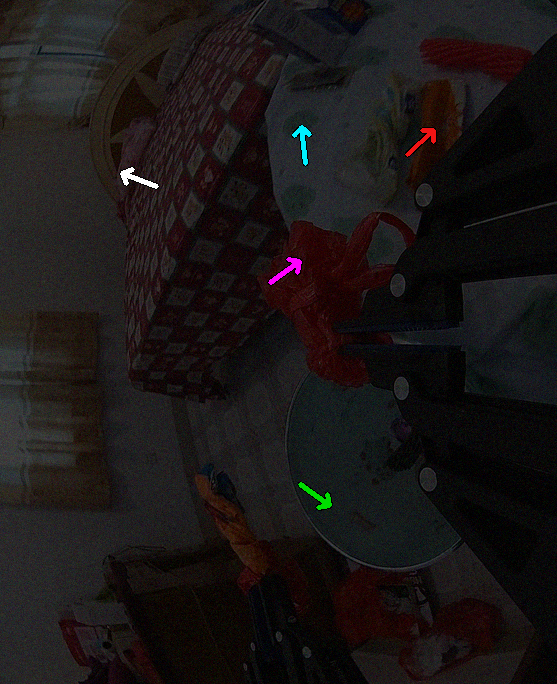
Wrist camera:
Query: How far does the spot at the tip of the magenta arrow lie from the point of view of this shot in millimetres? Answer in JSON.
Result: {"estimate_mm": 133}
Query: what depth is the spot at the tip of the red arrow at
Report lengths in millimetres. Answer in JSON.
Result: {"estimate_mm": 149}
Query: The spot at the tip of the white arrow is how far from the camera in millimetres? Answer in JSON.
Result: {"estimate_mm": 1694}
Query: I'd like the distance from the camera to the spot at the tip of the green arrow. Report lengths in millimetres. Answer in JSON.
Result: {"estimate_mm": 291}
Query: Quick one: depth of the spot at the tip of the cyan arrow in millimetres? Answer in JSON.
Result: {"estimate_mm": 294}
